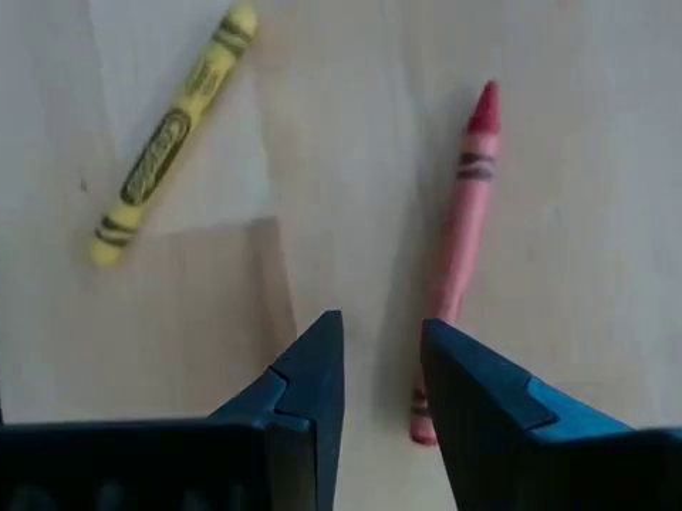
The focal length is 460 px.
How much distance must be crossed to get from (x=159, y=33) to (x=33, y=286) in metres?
0.083

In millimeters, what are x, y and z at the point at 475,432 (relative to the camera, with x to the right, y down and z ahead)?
(22, 29, 74)

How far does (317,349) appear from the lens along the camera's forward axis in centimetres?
8.4

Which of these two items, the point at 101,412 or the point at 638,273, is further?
the point at 101,412

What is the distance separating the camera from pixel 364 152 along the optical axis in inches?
4.89

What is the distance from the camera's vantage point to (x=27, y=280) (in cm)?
13.8

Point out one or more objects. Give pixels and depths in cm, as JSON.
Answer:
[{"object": "red crayon", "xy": [459, 234], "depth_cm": 11.9}, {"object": "yellow crayon", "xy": [174, 135], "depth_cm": 12.4}]

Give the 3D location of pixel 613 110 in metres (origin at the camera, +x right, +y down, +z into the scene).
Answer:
(0.070, -0.037, 0.115)

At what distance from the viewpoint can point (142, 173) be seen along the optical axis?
12.5 cm

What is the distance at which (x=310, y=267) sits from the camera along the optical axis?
0.127 metres

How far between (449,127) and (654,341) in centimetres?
7.7

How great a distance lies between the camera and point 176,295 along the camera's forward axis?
0.133m

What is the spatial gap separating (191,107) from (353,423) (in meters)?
0.096

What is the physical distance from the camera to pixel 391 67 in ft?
0.401

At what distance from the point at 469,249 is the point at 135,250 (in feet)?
0.307

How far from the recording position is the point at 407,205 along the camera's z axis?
0.404 ft
